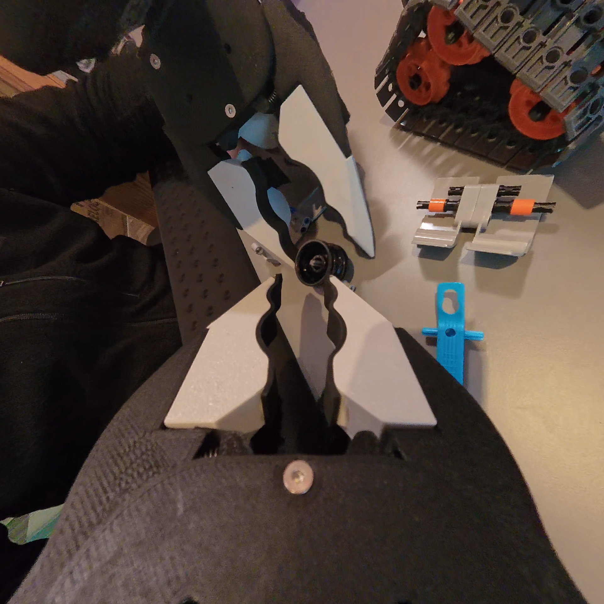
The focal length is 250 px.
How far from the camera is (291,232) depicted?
0.225 meters

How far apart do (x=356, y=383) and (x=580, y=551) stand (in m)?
0.119

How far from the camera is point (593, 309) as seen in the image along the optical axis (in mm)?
112

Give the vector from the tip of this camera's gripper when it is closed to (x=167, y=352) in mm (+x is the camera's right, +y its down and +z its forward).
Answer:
(-169, 78, 164)

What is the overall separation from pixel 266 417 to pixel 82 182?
397 millimetres

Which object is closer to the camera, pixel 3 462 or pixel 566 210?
pixel 566 210

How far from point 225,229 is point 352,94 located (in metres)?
0.171

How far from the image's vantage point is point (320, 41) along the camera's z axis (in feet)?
0.913

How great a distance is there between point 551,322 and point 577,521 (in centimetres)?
7.9

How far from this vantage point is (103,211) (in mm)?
1290

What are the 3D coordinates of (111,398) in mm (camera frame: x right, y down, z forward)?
(-216, 109, 288)

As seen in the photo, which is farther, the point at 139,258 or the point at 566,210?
the point at 139,258

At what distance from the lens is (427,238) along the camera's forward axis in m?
0.148

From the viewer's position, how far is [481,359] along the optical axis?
0.130 metres

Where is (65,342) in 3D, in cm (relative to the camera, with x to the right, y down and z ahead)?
(-24.5, 4.2, 26.2)

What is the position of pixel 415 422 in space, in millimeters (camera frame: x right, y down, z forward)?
(28, 30, 63)

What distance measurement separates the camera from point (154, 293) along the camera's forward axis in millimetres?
338

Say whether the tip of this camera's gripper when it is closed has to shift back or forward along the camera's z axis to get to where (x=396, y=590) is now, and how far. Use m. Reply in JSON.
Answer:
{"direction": "back", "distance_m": 0.115}

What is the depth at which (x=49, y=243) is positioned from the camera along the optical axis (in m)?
0.287

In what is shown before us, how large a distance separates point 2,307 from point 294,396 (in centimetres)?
29.5

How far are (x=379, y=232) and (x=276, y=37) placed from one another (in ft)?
0.385

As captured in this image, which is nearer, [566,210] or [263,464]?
[263,464]

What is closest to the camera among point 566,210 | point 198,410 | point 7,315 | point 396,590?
point 396,590

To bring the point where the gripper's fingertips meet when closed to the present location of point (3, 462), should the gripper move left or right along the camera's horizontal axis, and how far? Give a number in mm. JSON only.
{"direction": "left", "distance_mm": 262}

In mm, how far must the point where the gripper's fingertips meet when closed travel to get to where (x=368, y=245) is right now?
51

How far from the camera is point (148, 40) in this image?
12.6 centimetres

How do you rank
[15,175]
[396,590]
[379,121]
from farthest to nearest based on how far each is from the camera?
[15,175], [379,121], [396,590]
